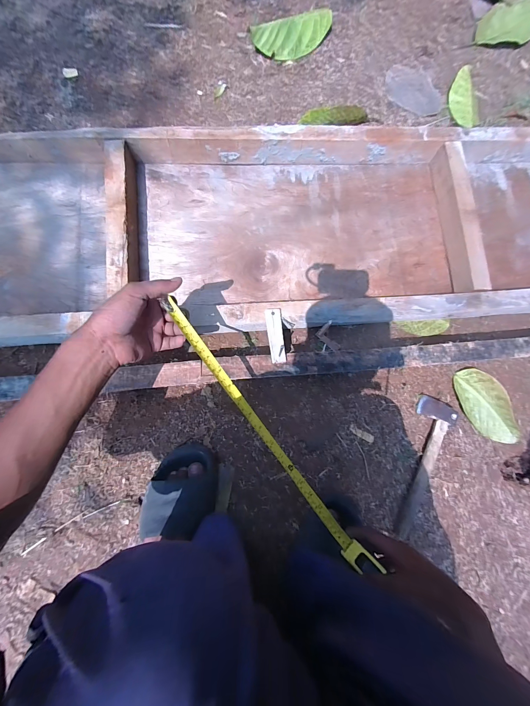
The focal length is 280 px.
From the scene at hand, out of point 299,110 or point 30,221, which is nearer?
point 30,221

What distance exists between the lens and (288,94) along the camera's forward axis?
655 millimetres

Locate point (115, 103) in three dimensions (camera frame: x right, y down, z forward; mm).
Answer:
(-329, -551, 616)

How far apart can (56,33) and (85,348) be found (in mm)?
822

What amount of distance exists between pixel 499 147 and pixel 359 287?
1.518 feet

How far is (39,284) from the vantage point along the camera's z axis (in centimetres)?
51.9

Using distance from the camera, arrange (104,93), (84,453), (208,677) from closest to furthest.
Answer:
1. (208,677)
2. (84,453)
3. (104,93)

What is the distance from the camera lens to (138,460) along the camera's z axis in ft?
1.65

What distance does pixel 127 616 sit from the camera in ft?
0.42

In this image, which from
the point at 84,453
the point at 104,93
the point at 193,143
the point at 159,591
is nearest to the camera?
the point at 159,591

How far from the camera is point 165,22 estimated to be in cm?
65.1

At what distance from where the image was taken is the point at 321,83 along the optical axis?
0.66 m

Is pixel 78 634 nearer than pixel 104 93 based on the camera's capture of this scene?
Yes

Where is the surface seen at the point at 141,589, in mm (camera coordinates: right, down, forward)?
(-63, 121, 143)

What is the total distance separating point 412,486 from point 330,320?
35.6 centimetres

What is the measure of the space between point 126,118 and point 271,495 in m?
0.85

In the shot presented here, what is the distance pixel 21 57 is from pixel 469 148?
3.263 ft

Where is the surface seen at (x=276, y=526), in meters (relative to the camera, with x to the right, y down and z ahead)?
(0.021, 0.317, 0.511)

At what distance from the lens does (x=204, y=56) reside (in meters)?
0.65

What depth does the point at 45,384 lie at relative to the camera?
293 mm

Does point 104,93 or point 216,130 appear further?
point 104,93

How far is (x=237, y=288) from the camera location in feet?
1.80

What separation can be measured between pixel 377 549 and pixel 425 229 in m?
0.62
